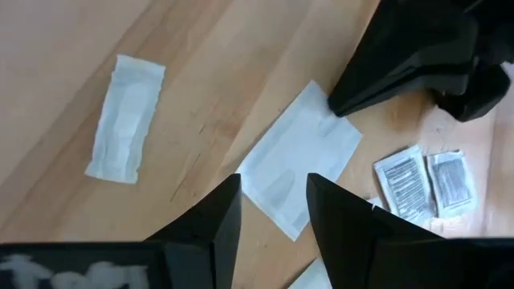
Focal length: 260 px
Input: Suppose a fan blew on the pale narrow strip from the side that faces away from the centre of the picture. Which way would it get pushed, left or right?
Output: Right.
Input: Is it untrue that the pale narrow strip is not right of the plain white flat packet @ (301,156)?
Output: No.
